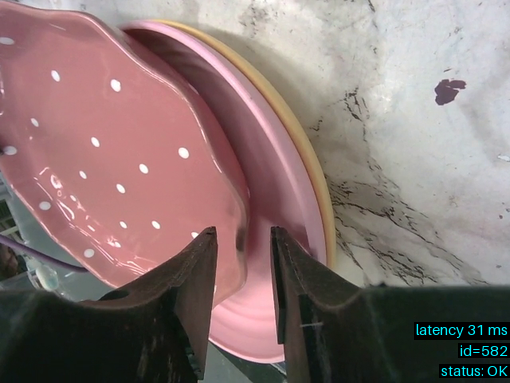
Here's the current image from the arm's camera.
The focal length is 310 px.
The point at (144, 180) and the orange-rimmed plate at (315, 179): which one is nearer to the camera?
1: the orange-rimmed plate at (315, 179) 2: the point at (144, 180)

1: the orange-rimmed plate at (315, 179)

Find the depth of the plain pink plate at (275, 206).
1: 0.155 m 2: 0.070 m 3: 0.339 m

1: 0.155 m

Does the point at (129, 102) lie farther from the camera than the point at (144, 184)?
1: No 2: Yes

1: No

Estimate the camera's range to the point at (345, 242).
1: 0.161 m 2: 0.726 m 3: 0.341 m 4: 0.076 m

1: 0.161 m

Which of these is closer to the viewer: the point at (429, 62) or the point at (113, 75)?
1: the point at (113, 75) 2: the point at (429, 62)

2: the point at (429, 62)

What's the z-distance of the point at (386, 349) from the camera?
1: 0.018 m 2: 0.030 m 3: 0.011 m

2: 0.030 m

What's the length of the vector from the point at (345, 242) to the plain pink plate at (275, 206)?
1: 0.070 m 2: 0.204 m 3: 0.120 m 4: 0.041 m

4: 0.041 m

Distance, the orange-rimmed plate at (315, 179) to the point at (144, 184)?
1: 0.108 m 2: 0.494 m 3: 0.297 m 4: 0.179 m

1: 0.108 m

